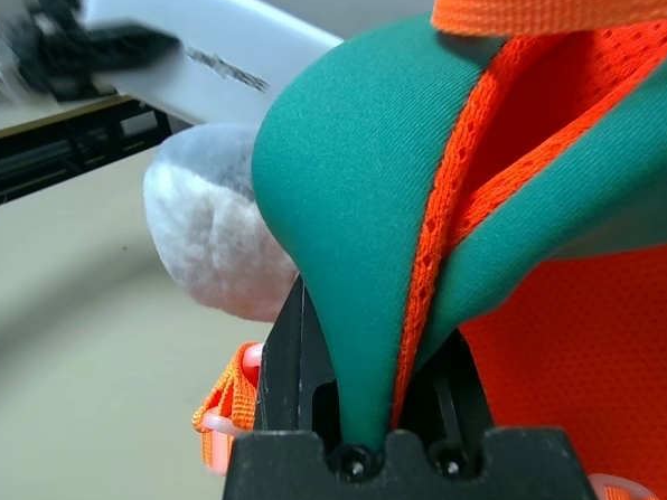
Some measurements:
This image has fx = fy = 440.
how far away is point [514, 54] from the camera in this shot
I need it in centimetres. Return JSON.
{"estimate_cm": 6.7}
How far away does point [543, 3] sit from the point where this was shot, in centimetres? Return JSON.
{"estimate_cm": 6.1}
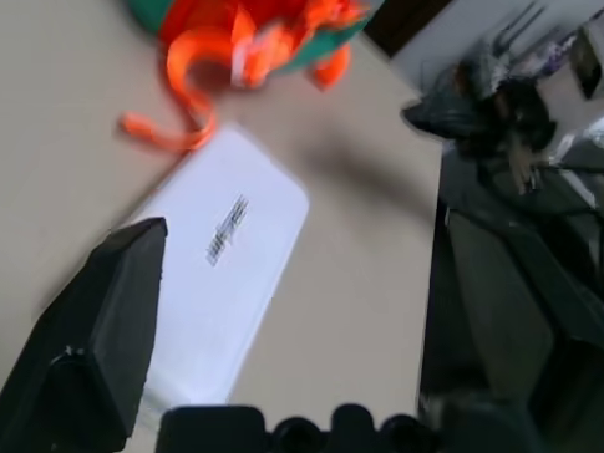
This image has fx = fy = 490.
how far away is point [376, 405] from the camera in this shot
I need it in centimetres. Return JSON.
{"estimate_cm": 33.5}
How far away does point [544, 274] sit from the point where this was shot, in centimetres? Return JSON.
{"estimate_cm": 9.1}
